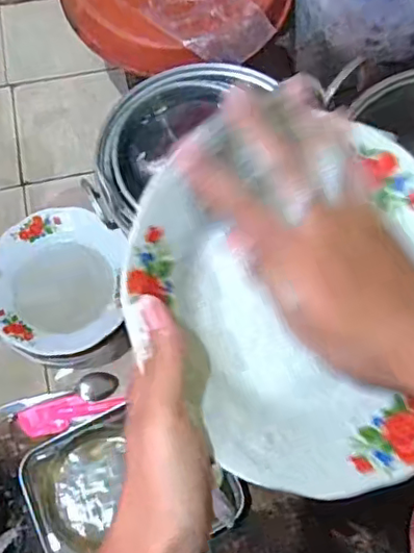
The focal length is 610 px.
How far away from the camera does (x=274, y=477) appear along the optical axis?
1.003 ft

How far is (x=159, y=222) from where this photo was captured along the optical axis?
0.325 m

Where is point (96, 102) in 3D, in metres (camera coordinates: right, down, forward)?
(-0.187, -0.294, 1.008)

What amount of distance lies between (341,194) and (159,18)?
0.590m

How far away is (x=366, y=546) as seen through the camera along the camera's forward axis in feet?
2.377

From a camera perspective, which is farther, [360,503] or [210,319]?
[360,503]

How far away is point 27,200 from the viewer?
95.4cm

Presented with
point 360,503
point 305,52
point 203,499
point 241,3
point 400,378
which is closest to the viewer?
point 203,499

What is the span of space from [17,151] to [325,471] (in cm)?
81.7

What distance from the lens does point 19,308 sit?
2.716 ft

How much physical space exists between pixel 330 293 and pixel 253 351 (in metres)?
0.056

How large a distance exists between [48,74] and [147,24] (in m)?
0.299

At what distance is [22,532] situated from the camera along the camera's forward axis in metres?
0.835

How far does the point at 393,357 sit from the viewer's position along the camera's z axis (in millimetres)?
320

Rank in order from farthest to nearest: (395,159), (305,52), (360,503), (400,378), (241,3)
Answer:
(305,52), (241,3), (360,503), (395,159), (400,378)

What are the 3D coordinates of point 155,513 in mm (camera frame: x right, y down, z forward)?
(-23, 105, 274)

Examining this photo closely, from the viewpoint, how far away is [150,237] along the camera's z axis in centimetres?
32.0

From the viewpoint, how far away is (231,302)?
35.3cm

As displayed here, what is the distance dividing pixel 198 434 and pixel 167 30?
2.200ft

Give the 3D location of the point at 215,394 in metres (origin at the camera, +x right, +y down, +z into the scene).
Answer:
(0.005, 0.061, 0.321)

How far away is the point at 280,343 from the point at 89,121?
29.24 inches

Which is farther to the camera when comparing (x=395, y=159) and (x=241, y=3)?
(x=241, y=3)
